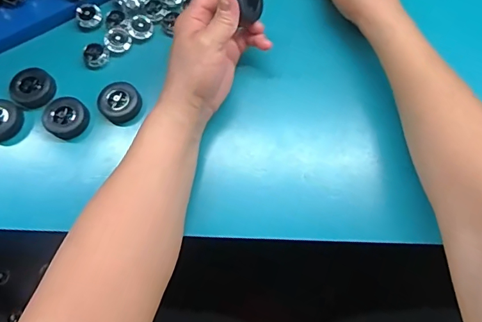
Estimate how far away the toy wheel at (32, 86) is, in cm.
40.7
